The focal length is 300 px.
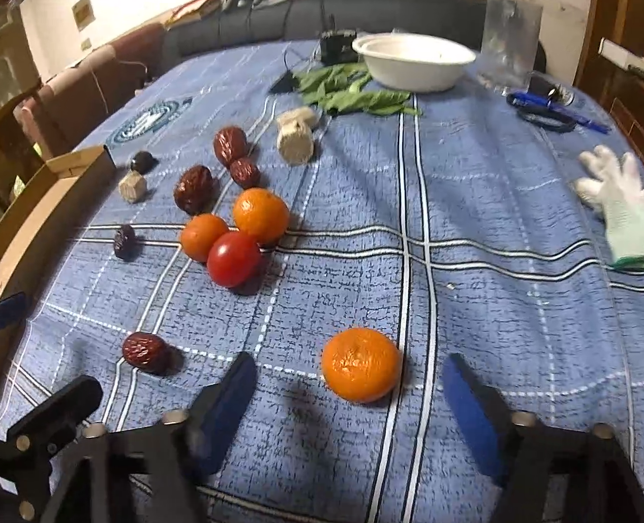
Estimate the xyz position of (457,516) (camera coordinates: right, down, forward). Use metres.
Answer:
(0.054, 0.105, 0.081)

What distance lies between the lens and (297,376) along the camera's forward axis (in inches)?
5.23

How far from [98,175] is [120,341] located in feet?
0.703

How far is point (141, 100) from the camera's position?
0.447 metres

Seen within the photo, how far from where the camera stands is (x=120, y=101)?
1.191m

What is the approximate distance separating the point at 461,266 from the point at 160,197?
0.241 metres

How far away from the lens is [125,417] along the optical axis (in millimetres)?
125

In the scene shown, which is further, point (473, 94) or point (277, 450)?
point (473, 94)

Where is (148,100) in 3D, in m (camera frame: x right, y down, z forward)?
(-0.328, -0.302, 0.439)

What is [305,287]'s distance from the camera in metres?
0.162

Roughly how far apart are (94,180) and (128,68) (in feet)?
5.033

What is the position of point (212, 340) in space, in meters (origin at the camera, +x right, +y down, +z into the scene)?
(-0.059, 0.041, 0.149)

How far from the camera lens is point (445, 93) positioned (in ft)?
0.946

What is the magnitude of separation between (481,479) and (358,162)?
212mm

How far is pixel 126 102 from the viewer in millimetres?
1220

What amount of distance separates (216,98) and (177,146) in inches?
5.11

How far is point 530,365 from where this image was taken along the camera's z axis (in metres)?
0.117

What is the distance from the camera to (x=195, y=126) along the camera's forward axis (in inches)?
12.32

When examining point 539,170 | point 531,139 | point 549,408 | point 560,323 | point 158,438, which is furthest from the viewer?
point 531,139

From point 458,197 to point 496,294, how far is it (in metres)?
0.076

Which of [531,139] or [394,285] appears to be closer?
[394,285]

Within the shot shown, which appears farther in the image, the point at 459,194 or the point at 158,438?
the point at 459,194

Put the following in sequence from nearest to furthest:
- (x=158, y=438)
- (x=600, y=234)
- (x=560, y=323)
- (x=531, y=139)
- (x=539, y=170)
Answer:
(x=158, y=438) < (x=560, y=323) < (x=600, y=234) < (x=539, y=170) < (x=531, y=139)
